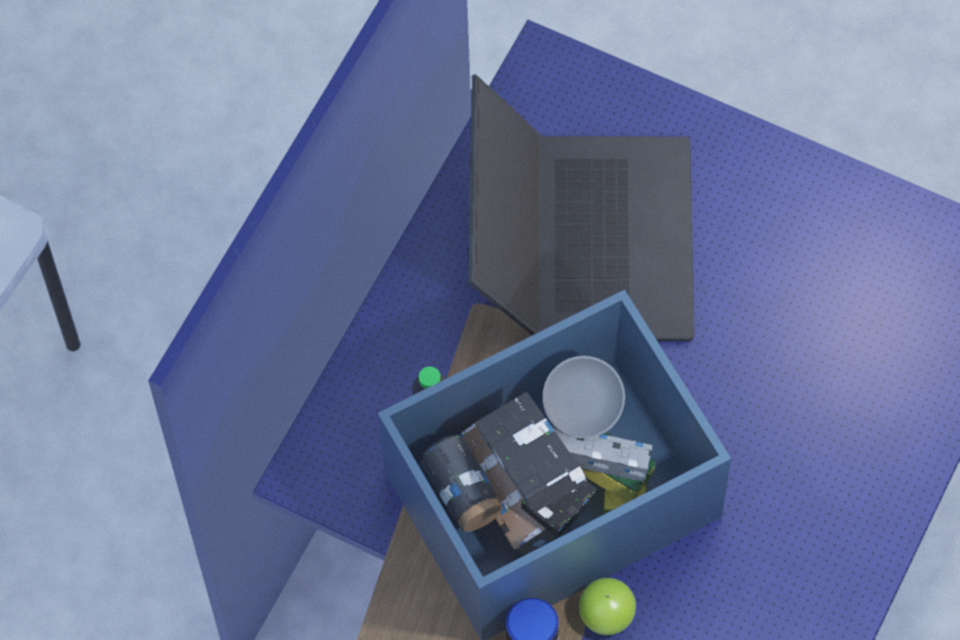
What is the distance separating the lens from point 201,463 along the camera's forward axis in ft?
14.853

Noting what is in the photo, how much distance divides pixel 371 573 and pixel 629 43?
1.193m

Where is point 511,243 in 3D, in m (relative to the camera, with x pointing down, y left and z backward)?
(-0.114, -0.047, -4.479)

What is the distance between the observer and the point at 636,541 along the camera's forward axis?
14.059 feet

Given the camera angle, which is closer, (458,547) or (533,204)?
(458,547)

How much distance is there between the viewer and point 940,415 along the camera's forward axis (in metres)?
4.455

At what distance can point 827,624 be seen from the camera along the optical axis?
431.7cm

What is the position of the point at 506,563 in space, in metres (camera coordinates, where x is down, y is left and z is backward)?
(0.354, -0.038, -4.361)

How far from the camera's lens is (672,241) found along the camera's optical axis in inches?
180.03

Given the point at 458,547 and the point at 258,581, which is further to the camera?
the point at 258,581

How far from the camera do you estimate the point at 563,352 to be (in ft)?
14.287

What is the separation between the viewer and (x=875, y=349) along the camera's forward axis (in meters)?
4.503

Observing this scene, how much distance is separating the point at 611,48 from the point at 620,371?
144.8cm

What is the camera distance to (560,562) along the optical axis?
4194 millimetres

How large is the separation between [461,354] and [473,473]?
0.283 metres

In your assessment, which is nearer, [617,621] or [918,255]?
[617,621]

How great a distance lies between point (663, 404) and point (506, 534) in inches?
11.72
